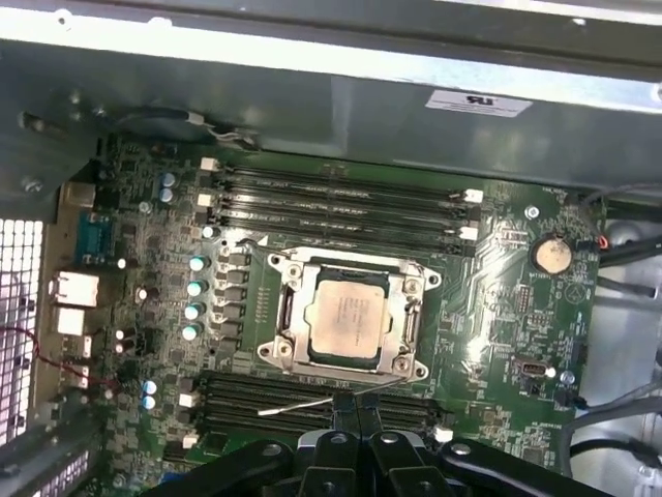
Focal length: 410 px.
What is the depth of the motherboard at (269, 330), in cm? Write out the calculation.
True size ~ 28.6 cm
Edge pixels: (96, 314), (583, 360)
Apparent size = sqrt((583 - 96)**2 + (360 - 314)**2) = 489 px
Distance from the camera = focal length * true size / apparent size = 410 * 28.6 / 489 = 24.0 cm
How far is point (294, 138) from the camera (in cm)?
22.3
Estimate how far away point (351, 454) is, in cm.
10.4
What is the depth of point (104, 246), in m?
0.244
